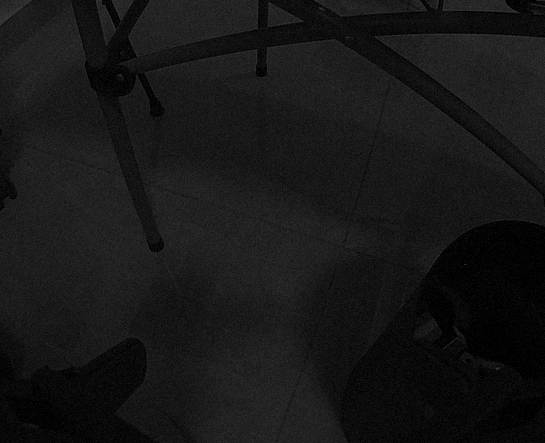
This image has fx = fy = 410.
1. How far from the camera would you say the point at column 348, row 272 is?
55.3 cm
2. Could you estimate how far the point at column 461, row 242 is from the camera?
27.7 cm
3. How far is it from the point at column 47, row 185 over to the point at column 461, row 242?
63.6 cm
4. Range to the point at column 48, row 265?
54.3 cm
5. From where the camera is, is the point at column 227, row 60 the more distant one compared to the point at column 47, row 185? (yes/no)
yes
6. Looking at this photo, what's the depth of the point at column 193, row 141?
67.6 cm
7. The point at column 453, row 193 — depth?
63.5 cm
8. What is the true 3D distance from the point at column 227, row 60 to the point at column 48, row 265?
53.6 cm
